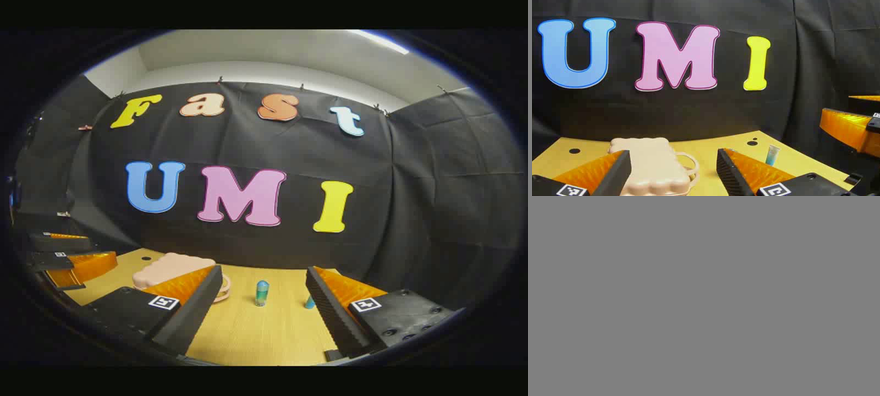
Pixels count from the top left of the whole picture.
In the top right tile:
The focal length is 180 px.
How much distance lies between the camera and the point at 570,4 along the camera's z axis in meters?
0.468

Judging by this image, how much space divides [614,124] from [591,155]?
0.698 ft

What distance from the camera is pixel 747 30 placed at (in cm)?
82.9

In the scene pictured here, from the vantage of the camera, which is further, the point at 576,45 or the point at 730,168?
the point at 576,45

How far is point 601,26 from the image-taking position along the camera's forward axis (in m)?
0.551

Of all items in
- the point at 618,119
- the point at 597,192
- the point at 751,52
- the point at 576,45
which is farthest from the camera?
the point at 751,52

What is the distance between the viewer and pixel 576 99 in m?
0.616

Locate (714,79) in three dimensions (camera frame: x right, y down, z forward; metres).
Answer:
(0.042, -0.096, 0.815)

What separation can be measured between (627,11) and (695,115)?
62.0cm

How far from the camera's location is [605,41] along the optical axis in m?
0.575

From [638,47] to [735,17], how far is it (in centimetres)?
50.2

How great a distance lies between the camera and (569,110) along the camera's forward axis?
623 millimetres

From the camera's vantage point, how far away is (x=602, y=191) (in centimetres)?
7.5

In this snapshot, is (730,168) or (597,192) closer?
(597,192)

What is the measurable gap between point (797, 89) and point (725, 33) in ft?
2.131

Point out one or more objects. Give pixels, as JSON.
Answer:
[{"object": "closed suitcase", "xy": [651, 174]}]

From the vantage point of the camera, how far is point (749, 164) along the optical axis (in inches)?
4.83

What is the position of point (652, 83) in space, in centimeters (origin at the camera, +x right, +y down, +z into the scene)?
(-21.8, -6.4, 70.3)
